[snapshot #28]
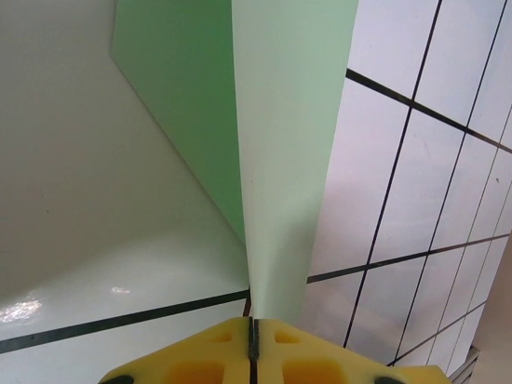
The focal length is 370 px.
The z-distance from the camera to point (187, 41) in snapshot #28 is 0.108 m.
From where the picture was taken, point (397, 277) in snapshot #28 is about 0.267 m away.
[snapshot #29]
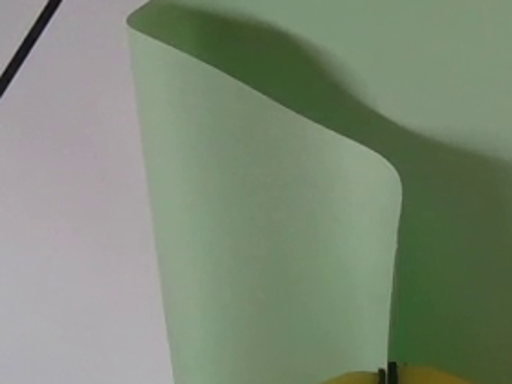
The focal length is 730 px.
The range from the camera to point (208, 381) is 0.119 m.
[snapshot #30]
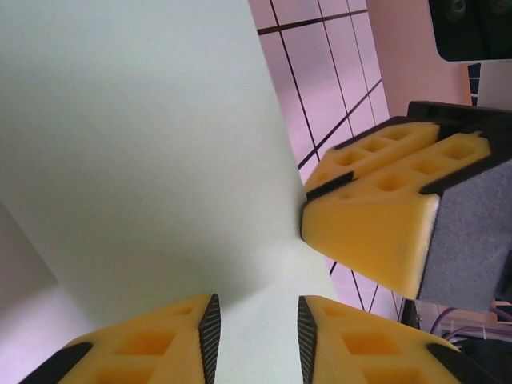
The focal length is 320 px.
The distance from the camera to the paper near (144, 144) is 0.077 m.
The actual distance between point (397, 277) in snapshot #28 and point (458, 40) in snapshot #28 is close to 0.161 m.
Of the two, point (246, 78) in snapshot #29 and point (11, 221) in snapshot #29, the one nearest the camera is point (246, 78) in snapshot #29.
